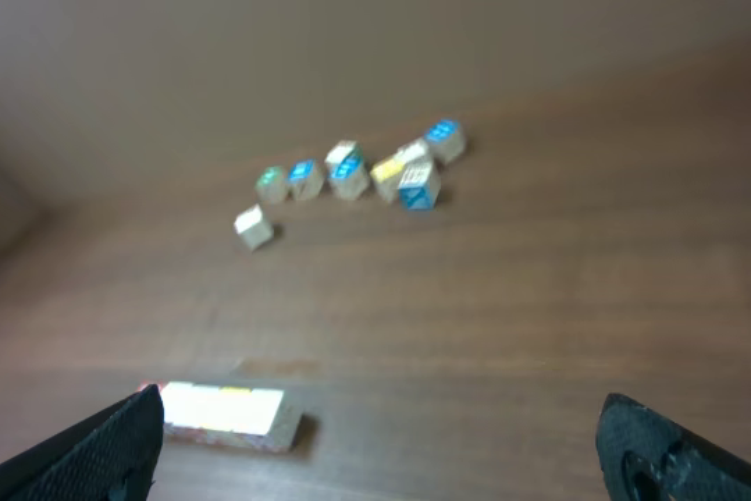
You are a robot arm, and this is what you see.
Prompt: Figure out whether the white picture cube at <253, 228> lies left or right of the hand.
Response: It's left for the white picture cube at <253, 228>.

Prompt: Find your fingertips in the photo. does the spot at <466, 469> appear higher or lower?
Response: In the photo, the spot at <466, 469> appears lower than the fingertips.

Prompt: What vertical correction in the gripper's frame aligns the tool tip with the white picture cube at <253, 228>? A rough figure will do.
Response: You'd move 12 centimetres down.

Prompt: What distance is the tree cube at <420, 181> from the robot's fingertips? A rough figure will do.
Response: Something like 36 centimetres.

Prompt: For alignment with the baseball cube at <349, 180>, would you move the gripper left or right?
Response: Easy: left.

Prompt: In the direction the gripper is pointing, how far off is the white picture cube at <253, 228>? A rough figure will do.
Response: 40 centimetres ahead.

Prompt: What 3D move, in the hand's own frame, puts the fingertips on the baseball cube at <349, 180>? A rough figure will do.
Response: It's 4 centimetres left, 7 centimetres down and 42 centimetres forward.

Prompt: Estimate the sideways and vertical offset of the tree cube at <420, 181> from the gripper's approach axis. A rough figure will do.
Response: In the gripper's own frame, pointing the fingers straight at the tree cube at <420, 181> calls for a shift of 4 centimetres right and 5 centimetres down.

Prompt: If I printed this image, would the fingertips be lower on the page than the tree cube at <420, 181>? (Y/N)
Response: Y.

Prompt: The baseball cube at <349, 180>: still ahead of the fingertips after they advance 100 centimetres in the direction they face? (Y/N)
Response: N

